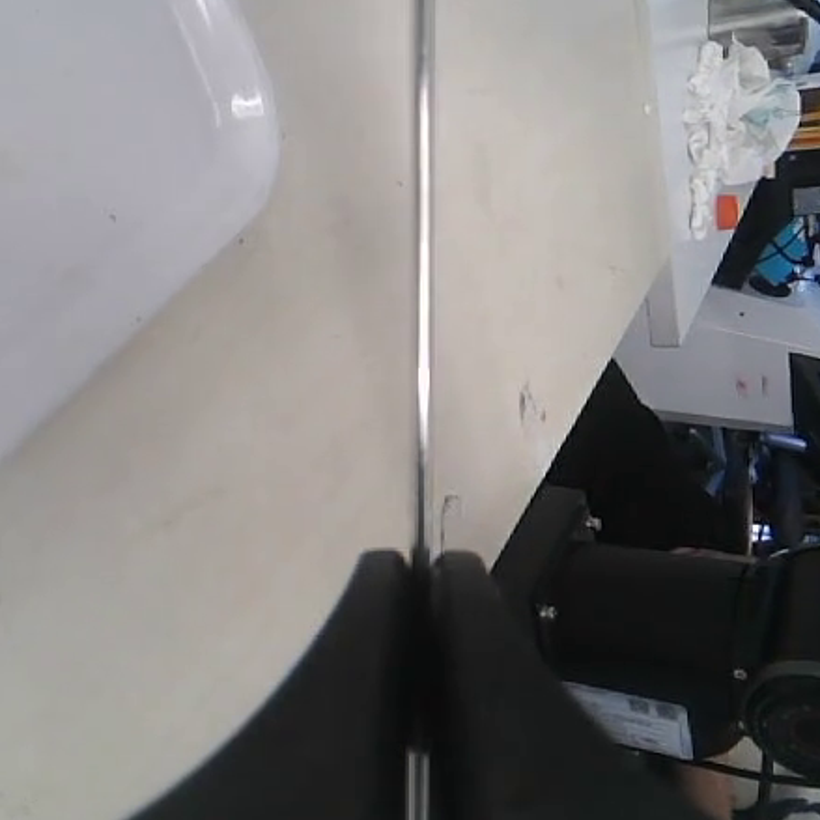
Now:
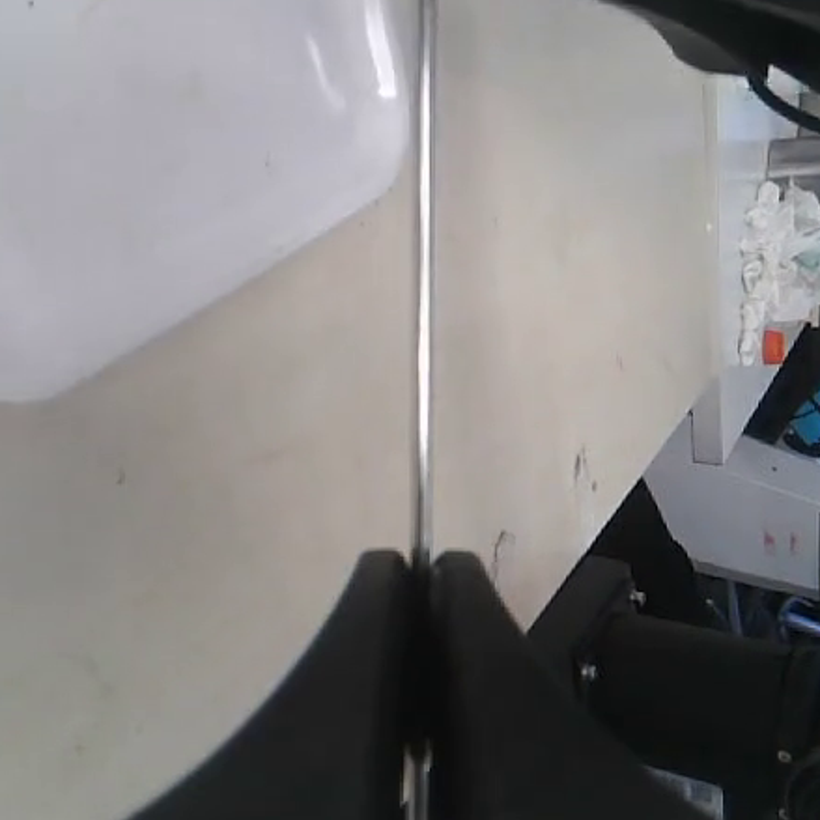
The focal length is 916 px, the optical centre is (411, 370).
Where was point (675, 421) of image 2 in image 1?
[626, 321]
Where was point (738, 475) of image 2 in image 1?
[707, 325]
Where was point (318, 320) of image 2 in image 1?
[208, 360]
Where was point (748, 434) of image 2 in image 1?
[715, 283]
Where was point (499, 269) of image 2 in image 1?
[412, 235]
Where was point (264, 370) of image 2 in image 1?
[153, 434]
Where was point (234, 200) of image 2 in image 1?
[84, 272]
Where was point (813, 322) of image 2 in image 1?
[768, 175]
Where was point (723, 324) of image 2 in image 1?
[671, 204]
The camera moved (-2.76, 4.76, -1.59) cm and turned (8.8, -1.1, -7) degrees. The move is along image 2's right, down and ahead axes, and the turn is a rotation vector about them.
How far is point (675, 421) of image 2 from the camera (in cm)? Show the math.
Match in image 1: (626, 321)
Lens distortion: small
Without the rotation = (626, 321) rotated by (-8.8, 1.1, 7) degrees = (642, 490)
Disparity in y = 490 - 421 = 69 px
Pixels from centre = 490 - 370 = 120 px
Depth = (focal length * move down - pixels from centre * move ahead) / disparity = (916 * 4.76 - 120 * (-1.59)) / 69 = (4360.16 - (-190.8)) / 69 = 4550.96 / 69 = 66.0 cm
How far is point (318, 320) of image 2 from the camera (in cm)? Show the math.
Match in image 1: (208, 360)
Lens distortion: small
Without the rotation = (208, 360) rotated by (-8.8, 1.1, 7) degrees = (219, 477)
Disparity in y = 477 - 320 = 157 px
Pixels from centre = 477 - 370 = 107 px
Depth = (focal length * move down - pixels from centre * move ahead) / disparity = (916 * 4.76 - 107 * (-1.59)) / 157 = (4360.16 - (-170.13)) / 157 = 4530.29 / 157 = 28.9 cm
